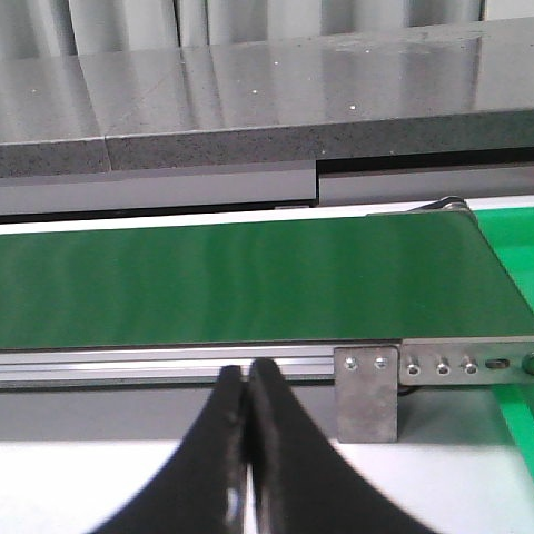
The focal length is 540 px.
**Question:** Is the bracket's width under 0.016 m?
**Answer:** no

